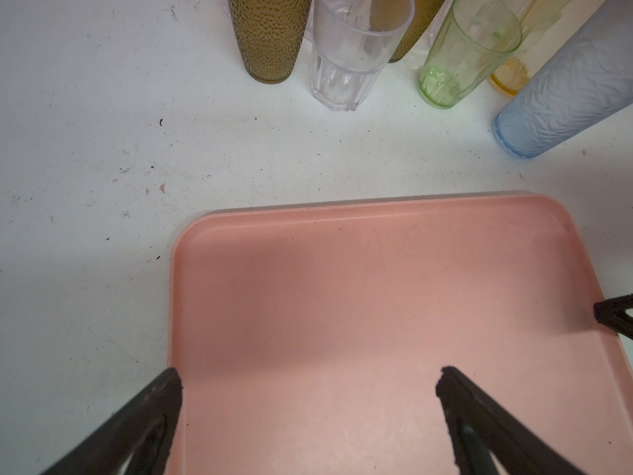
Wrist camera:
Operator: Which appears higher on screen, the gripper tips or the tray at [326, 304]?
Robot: The tray at [326, 304]
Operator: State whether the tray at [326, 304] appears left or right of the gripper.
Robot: Right
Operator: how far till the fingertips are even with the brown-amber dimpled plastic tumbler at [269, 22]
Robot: 208mm
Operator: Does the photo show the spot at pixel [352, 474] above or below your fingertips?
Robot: Below
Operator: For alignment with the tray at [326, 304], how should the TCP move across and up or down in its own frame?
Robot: 17mm to the right, then 62mm down
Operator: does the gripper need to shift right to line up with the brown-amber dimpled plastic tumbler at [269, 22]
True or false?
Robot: False
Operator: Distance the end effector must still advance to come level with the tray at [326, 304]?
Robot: 113mm
